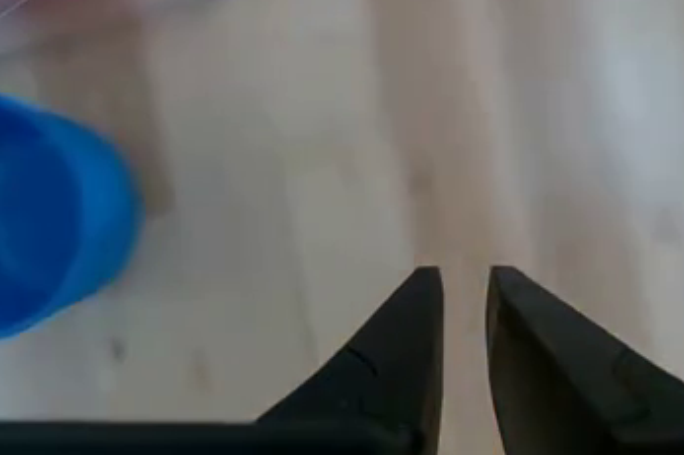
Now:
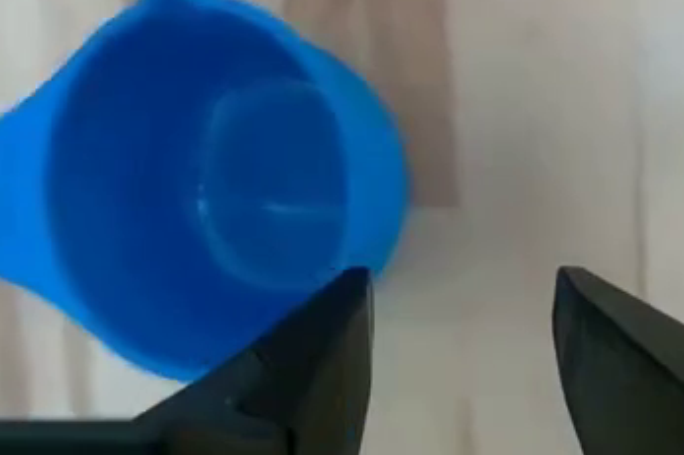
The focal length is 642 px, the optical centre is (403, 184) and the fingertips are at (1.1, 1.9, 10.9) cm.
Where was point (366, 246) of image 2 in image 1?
[103, 245]
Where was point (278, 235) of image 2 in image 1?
[34, 246]
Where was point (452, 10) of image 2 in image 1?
[157, 88]
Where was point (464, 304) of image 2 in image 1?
[185, 278]
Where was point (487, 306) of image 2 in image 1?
[201, 277]
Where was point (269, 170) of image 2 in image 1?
[34, 208]
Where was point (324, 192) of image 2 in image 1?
[65, 215]
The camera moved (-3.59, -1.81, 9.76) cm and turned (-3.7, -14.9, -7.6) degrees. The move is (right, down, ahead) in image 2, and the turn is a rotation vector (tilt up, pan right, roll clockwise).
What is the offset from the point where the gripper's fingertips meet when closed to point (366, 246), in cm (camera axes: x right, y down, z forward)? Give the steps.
Match in image 1: (103, 245)
Lens distortion: small
Without the rotation = (103, 245) rotated by (3.7, 14.9, 7.6) degrees = (286, 174)
Disparity in x = 286 - 366 = -80 px
Pixels from centre = 286 - 403 = -117 px
Depth = (focal length * move right - pixels from centre * move ahead) / disparity = (642 * (-3.59) - (-117) * 9.76) / (-80) = (-2304.78 - (-1141.92)) / (-80) = -1162.86 / (-80) = 14.5 cm
Right of the camera = (x - centre x) * depth / focal length = (366 - 403) * 14.5 / 642 = -0.8 cm
Down from the camera = (y - centre y) * depth / focal length = (246 - 184) * 14.5 / 642 = 1.4 cm
From the fingertips = (right, down, depth) - fingertips = (-0.8, 1.4, 14.5) - (1.1, 1.9, 10.9) = (-1.9, -0.5, 3.6) cm
Between the fingers? no
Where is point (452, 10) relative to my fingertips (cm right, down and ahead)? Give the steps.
Match in image 1: (157, 88)
Lens distortion: small
Without the rotation = (157, 88) rotated by (3.7, 14.9, 7.6) degrees = (349, 32)
Disparity in x = 349 - 452 = -103 px
Pixels from centre = 349 - 403 = -54 px
Depth = (focal length * move right - pixels from centre * move ahead) / disparity = (642 * (-3.59) - (-54) * 9.76) / (-103) = (-2304.78 - (-527.04)) / (-103) = -1777.74 / (-103) = 17.3 cm
Right of the camera = (x - centre x) * depth / focal length = (452 - 403) * 17.3 / 642 = 1.3 cm
Down from the camera = (y - centre y) * depth / focal length = (10 - 184) * 17.3 / 642 = -4.7 cm
From the fingertips = (right, down, depth) - fingertips = (1.3, -4.7, 17.3) - (1.1, 1.9, 10.9) = (0.2, -6.6, 6.4) cm
Between the fingers? no
